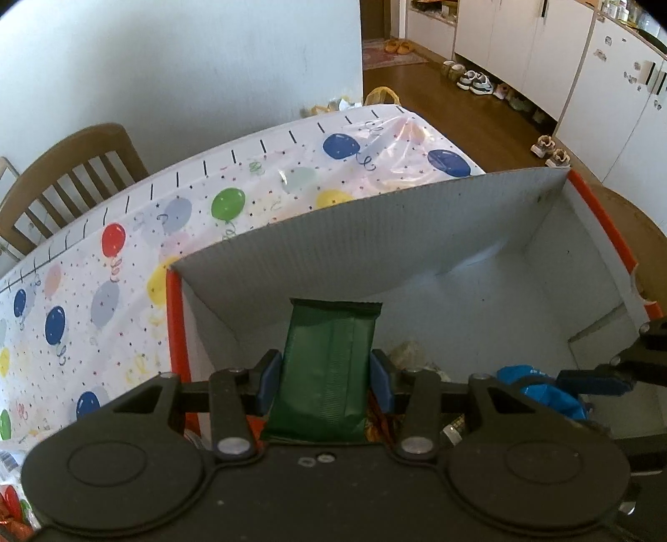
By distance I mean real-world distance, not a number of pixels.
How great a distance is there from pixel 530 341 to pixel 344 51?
1.059 m

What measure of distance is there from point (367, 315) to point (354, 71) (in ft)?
3.601

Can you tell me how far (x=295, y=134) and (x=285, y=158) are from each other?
0.161ft

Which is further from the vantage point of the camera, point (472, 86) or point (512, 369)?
point (472, 86)

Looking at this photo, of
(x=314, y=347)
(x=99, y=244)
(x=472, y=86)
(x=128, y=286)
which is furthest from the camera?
(x=472, y=86)

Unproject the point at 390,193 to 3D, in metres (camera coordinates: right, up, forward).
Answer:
(0.033, 0.048, 0.156)

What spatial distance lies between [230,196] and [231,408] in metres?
0.275

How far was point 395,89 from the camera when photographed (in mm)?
1707

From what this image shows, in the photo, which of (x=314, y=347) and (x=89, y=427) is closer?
(x=89, y=427)

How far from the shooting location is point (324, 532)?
3.9 cm

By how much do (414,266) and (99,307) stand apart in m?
0.308

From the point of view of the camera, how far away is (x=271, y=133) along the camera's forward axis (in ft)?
1.175

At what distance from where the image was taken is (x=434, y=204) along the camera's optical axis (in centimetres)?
17.1

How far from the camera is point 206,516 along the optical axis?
0.040 metres

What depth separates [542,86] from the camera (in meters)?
1.180

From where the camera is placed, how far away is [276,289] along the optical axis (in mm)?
198

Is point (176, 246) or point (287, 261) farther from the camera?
point (176, 246)

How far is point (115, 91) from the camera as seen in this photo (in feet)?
2.056

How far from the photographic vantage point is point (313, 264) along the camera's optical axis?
0.614 ft

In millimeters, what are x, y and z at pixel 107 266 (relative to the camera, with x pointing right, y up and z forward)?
(-248, 21, 285)

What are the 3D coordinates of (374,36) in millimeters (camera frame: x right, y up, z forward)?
(401, 2165, 2052)

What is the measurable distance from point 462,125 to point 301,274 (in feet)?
5.784

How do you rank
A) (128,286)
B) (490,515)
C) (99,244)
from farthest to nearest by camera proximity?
(99,244) > (128,286) > (490,515)
